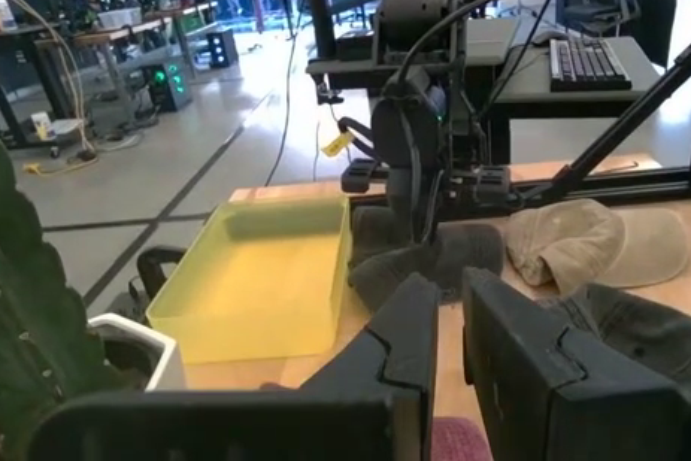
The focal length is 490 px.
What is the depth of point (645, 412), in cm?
4.1
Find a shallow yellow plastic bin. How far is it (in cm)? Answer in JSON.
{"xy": [278, 269], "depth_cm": 63.8}
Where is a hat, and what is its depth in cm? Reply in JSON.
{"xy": [579, 243], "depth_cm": 54.2}
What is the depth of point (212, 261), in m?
0.628
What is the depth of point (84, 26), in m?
3.914
